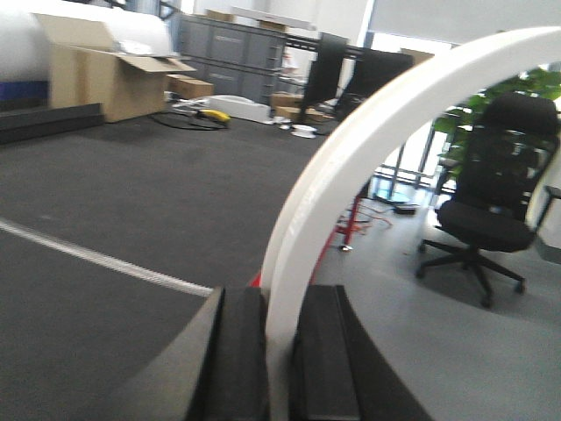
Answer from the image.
From the camera, how far is the black office chair at pixel (495, 184)?
=> around 253.1 cm
From the camera, how far is the white curved PVC pipe at pixel (368, 141)?
=> around 9.7 cm
From the camera, how far is the cardboard box at pixel (106, 74)?
=> around 150.2 cm
From the camera, how far is the point at (194, 328)?
=> around 9.7 cm
From the camera, how far is the point at (533, 318)?
=> around 228.3 cm
From the camera, how far is the point at (31, 57)?
=> around 160.8 cm
how much deeper in the frame is the point at (456, 279) than the point at (258, 291)
=> around 244.5 cm
